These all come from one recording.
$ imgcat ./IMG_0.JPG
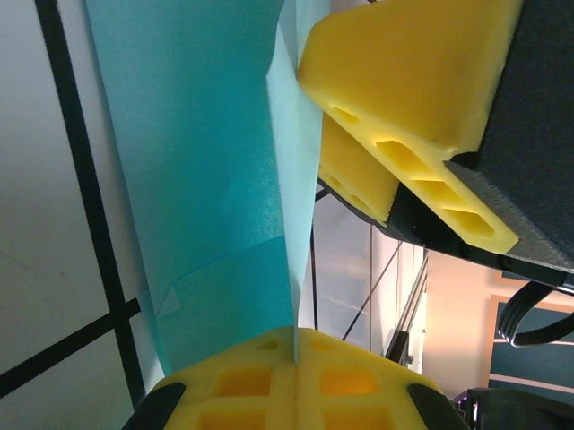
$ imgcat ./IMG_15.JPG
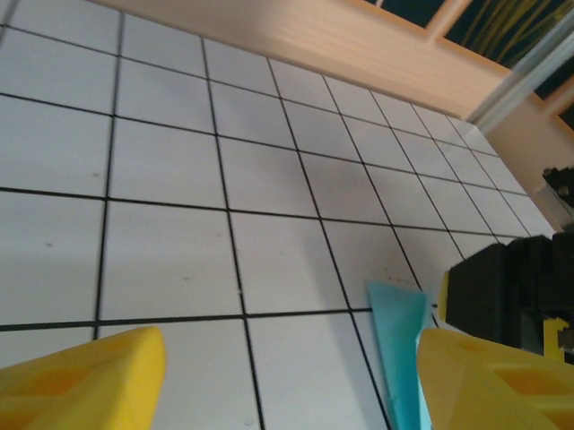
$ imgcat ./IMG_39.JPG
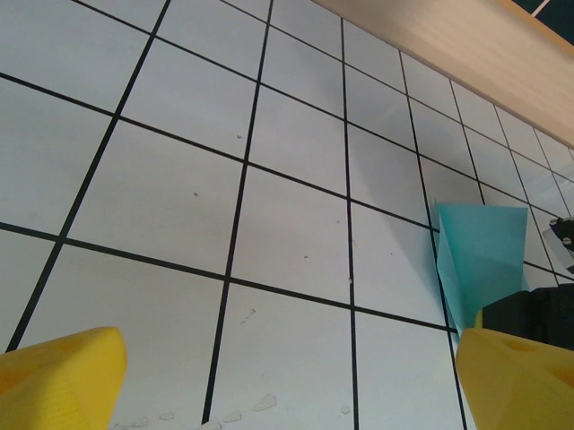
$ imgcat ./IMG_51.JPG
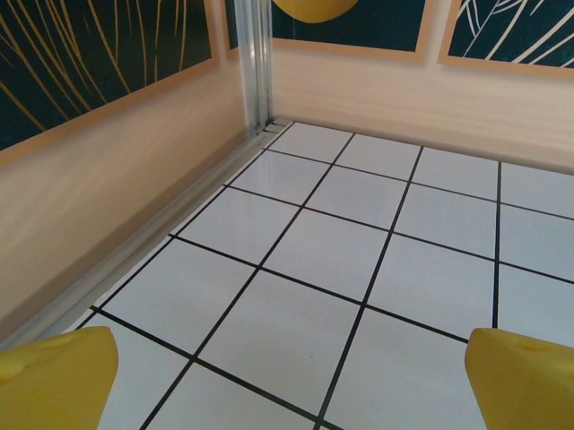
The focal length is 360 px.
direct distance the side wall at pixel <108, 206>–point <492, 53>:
49.4 centimeters.
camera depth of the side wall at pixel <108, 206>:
39.0 centimeters.
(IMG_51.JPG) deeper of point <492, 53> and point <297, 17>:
Point <297, 17>.
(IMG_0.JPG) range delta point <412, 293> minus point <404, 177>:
39.9 centimeters.
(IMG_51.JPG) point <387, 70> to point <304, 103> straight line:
14.2 centimeters.
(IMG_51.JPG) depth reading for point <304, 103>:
58.4 centimeters.
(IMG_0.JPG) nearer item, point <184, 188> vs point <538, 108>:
Point <538, 108>.
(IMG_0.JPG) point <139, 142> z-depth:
7.6 centimeters.
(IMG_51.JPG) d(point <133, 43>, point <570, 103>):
51.3 centimeters.
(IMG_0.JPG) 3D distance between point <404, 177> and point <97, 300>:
7.1 centimeters.
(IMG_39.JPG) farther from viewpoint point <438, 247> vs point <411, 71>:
Point <411, 71>.
